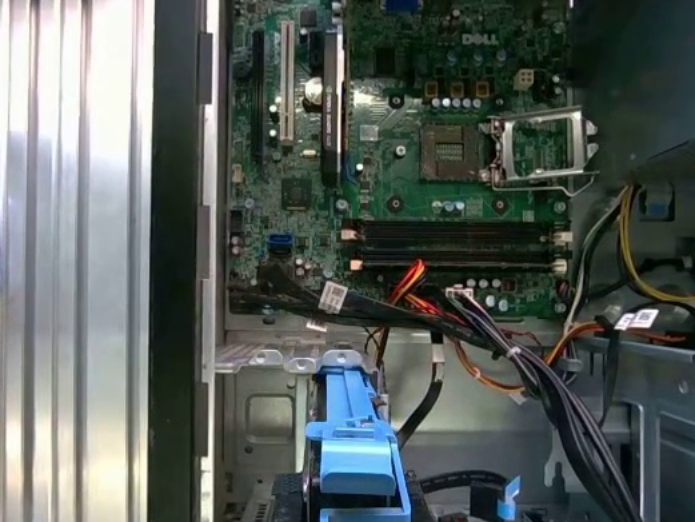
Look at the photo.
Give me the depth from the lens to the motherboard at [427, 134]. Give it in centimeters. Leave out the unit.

38.8

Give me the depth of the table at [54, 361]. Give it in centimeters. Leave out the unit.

38.0

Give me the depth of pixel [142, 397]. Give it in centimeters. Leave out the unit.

38.0

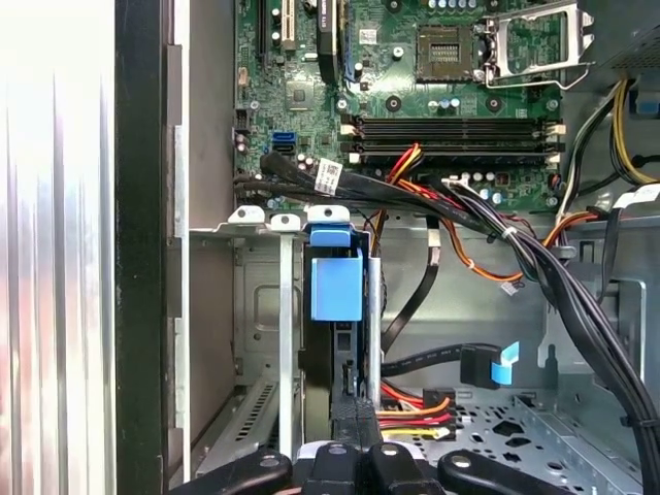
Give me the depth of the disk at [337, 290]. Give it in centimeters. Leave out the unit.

17.0

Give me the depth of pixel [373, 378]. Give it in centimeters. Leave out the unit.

18.1

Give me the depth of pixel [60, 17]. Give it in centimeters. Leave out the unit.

32.9

